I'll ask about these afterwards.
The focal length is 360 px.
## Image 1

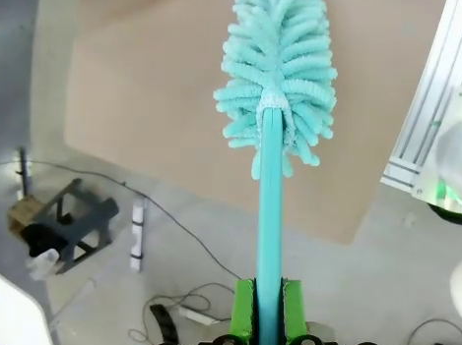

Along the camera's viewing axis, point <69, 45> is 1.64 m out.
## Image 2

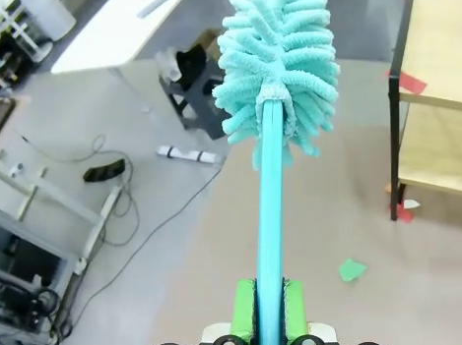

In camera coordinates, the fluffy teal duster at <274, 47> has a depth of 0.17 m.
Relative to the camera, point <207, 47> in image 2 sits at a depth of 2.21 m.
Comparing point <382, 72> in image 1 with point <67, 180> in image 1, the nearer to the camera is point <382, 72> in image 1.
